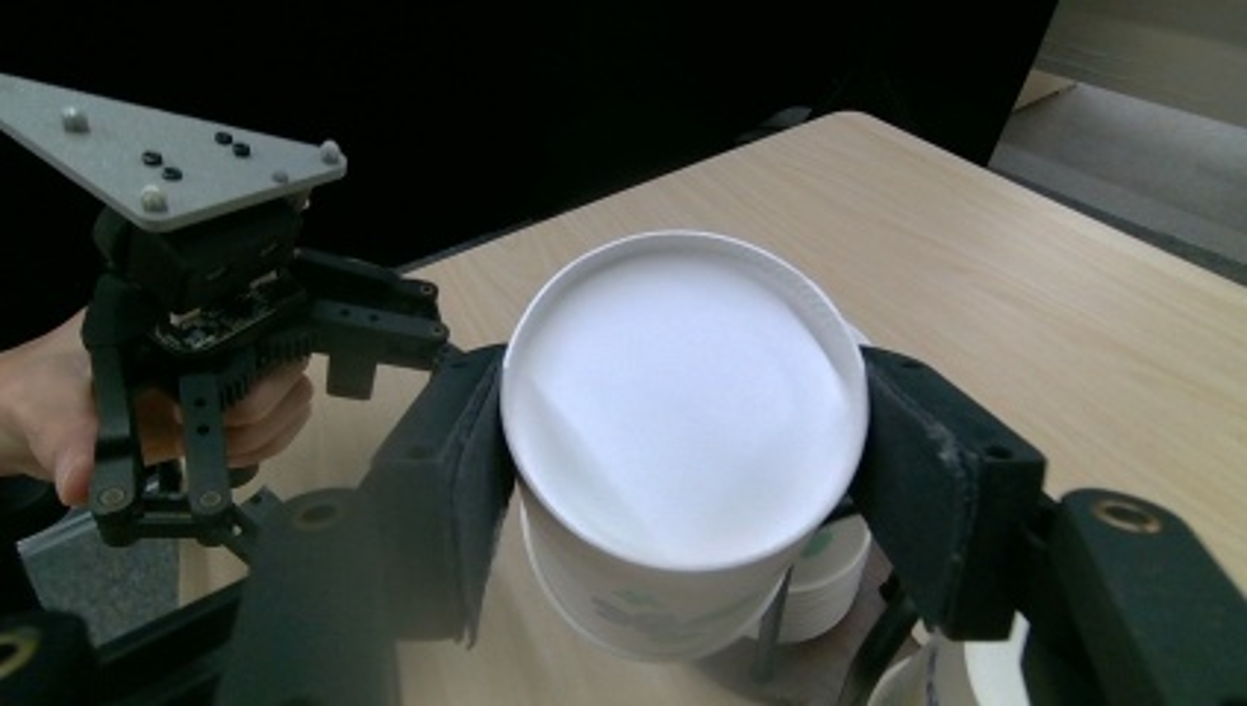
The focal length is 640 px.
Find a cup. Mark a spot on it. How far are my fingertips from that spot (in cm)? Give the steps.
Where the fingertips would meet: at (672, 401), depth ≈ 11.2 cm
Cup: at (686, 416), depth ≈ 8.6 cm
Ahead = object depth - fingertip depth = 8.6 - 11.2 = -2.6 cm
Right of the fingertips ≈ 0.0 cm
Down from the fingertips ≈ 0.0 cm
Total distance = √(ahead² + right² + down²) = √((-2.6)² + 0.0² + 0.0²) = 2.6 cm
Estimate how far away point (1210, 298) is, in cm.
37.2
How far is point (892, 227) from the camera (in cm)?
45.6
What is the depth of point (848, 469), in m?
0.082
